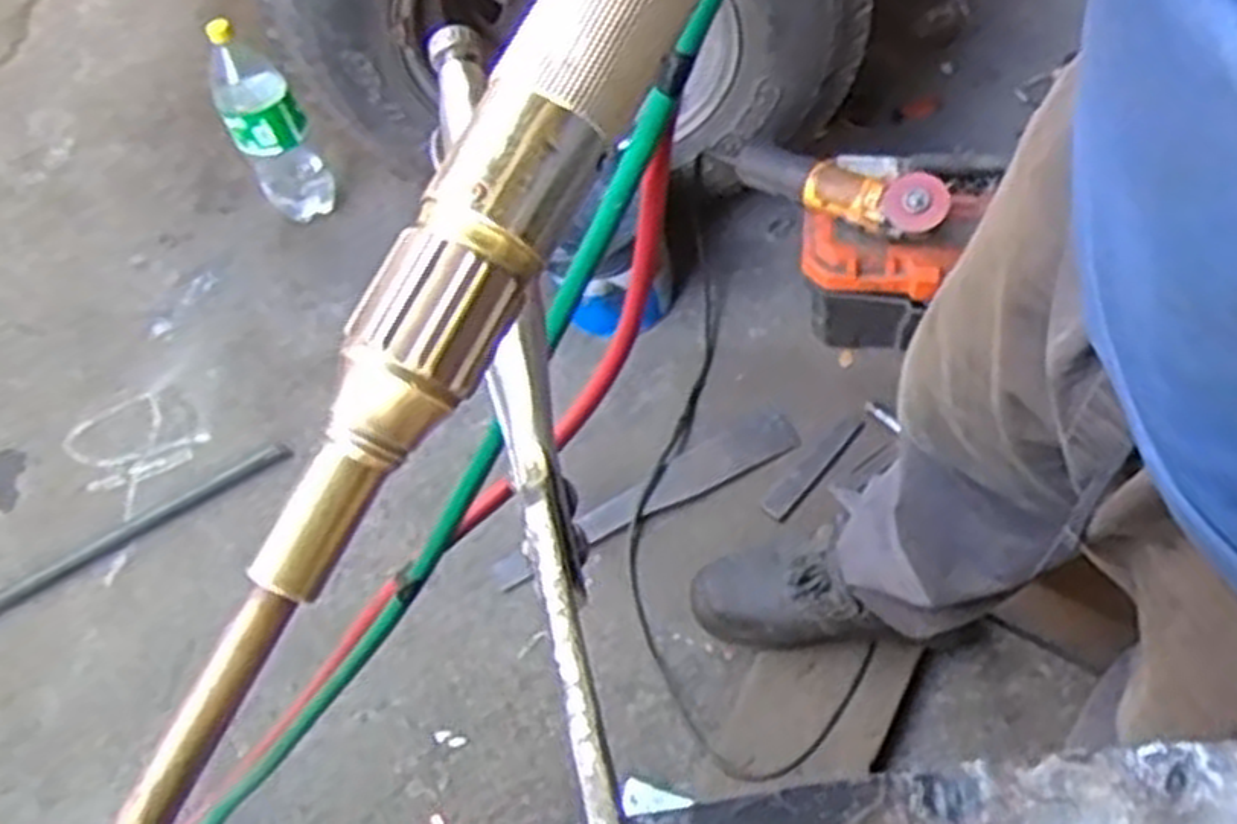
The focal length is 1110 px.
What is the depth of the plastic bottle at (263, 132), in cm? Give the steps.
Opposite edges: (211, 19), (318, 218)
Physical size ≈ 31.8 cm
Size in the image = √((318 − 211)² + (218 − 19)²) = 226 px
Distance from the camera = focal length × physical size / size in the image = 1110 × 31.8 / 226 = 156.2 cm
